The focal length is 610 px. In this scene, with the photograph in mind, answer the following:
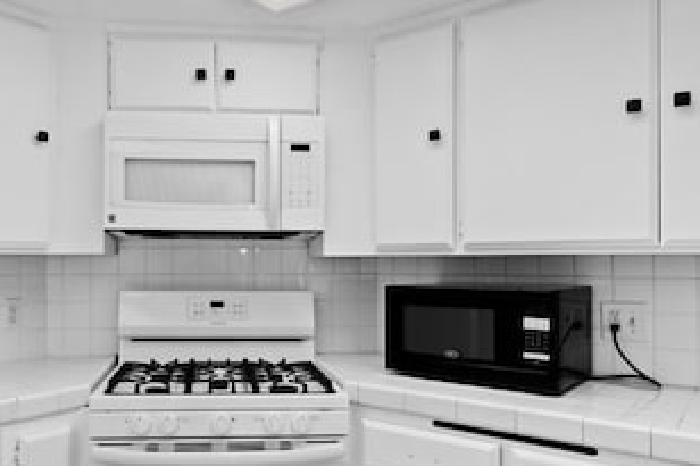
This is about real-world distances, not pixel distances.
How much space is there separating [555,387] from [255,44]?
1553mm

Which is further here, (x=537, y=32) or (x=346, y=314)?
(x=346, y=314)

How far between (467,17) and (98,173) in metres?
1.41

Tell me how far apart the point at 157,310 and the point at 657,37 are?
1.88 meters

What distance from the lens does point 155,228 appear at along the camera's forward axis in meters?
2.09

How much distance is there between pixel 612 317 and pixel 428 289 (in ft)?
2.09

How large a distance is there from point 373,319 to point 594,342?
83cm

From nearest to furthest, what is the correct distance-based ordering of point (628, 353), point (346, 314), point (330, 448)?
point (330, 448) < point (628, 353) < point (346, 314)

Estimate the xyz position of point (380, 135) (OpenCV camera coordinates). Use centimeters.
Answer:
(9, -36, 230)

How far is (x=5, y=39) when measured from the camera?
6.37 feet

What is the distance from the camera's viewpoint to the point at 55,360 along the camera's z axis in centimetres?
227

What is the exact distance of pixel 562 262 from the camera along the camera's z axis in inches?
92.0

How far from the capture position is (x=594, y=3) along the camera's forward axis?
1956 mm

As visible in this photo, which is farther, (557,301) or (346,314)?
(346,314)

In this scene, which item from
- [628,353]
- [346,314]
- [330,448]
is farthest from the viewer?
[346,314]

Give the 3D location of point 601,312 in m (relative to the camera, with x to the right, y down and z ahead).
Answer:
(0.83, 0.28, 2.24)

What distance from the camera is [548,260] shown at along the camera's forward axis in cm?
236

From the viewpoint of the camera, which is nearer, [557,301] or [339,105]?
[557,301]

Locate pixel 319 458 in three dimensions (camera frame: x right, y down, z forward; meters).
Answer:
(-0.11, 0.68, 1.82)

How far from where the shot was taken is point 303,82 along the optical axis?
7.59ft

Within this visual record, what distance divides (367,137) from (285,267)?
0.64 metres

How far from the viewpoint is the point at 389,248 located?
2279 mm

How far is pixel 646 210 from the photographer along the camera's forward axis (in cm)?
189
